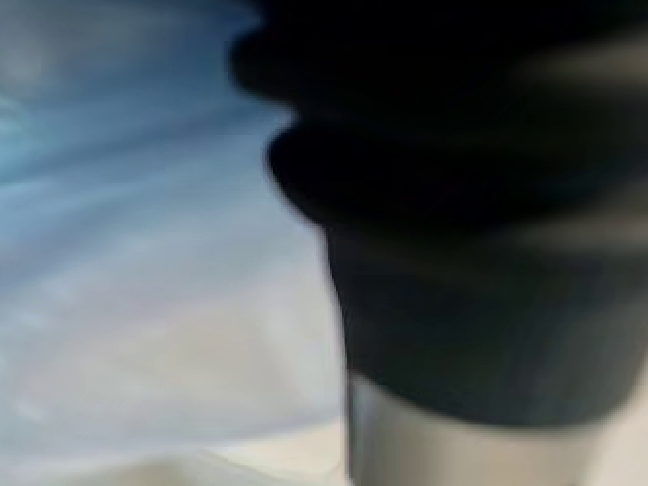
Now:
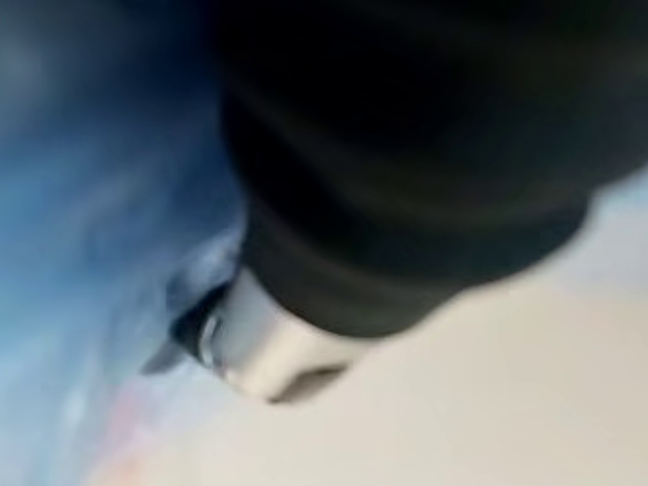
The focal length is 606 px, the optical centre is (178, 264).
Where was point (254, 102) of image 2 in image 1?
on the gripper
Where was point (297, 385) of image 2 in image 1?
on the gripper
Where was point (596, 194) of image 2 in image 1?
on the gripper
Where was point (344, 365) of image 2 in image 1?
on the gripper
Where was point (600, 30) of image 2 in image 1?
on the gripper
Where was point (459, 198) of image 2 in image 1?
on the gripper
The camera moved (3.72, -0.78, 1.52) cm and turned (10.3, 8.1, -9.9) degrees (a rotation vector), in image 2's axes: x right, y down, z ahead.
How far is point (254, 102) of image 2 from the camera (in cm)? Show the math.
Match in image 1: it moves with the camera, so can't triangulate
Estimated depth ≈ 6.0 cm
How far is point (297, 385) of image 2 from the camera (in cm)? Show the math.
Match in image 1: it moves with the camera, so can't triangulate
Estimated depth ≈ 9.6 cm
